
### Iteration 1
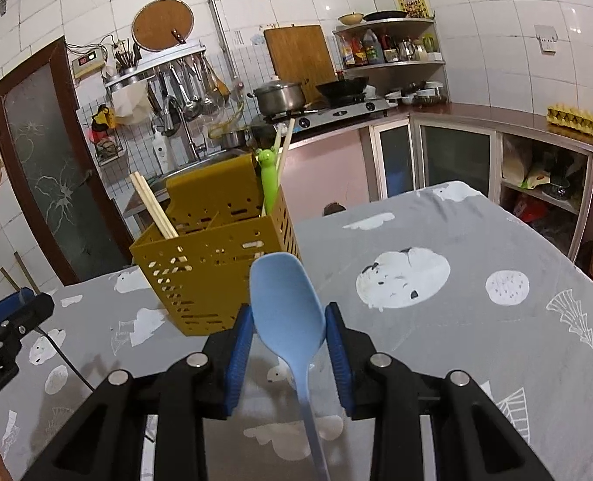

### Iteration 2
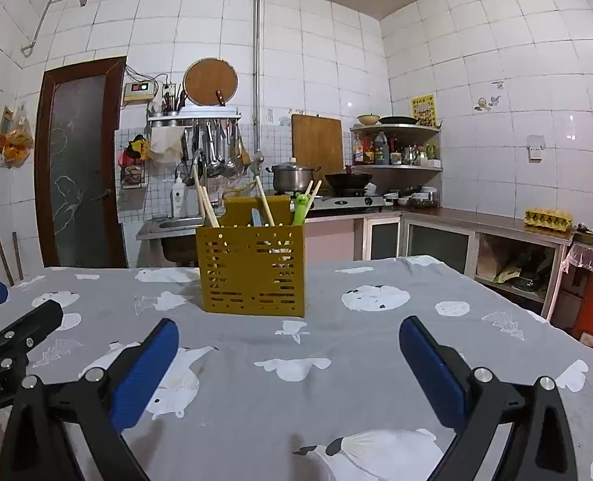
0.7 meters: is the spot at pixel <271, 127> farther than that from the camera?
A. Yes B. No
A
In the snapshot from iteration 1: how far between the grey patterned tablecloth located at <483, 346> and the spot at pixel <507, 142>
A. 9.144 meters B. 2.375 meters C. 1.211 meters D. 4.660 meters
C
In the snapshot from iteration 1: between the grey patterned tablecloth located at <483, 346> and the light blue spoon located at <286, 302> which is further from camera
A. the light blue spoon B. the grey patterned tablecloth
B
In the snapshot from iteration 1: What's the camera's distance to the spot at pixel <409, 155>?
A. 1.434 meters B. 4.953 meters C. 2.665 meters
A
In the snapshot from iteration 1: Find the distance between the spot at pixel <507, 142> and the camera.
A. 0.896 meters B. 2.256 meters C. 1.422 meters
A
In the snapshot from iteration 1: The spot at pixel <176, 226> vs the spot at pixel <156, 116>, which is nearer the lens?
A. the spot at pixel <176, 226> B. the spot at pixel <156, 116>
A
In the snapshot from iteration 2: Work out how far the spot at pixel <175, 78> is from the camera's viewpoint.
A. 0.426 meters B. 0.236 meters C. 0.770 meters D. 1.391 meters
D
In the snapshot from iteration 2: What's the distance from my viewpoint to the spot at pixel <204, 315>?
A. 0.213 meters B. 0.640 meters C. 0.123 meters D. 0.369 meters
D
